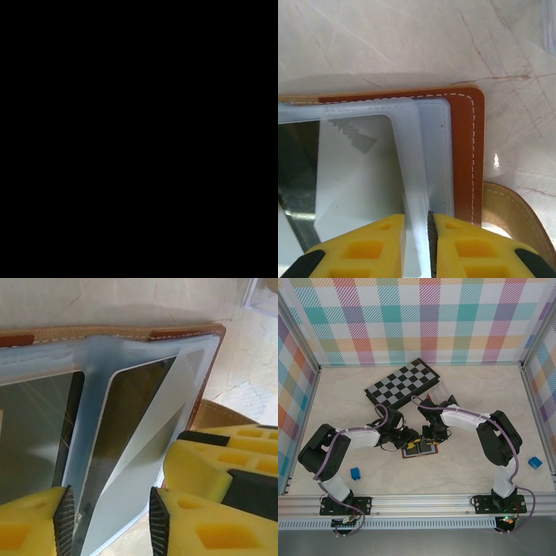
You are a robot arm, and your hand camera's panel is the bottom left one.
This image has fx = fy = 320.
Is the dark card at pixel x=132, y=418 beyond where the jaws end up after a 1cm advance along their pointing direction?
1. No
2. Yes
2.
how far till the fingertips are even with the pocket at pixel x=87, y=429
0.012m
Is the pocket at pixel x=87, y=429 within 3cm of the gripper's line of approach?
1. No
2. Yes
2.
